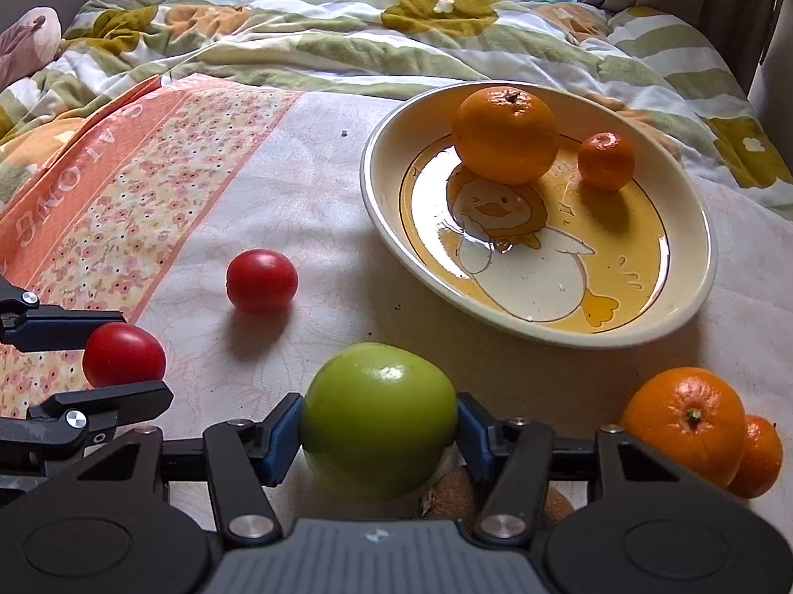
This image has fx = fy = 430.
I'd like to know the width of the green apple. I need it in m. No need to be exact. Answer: 0.05
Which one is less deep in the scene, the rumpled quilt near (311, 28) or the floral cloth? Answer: floral cloth
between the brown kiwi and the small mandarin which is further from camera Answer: small mandarin
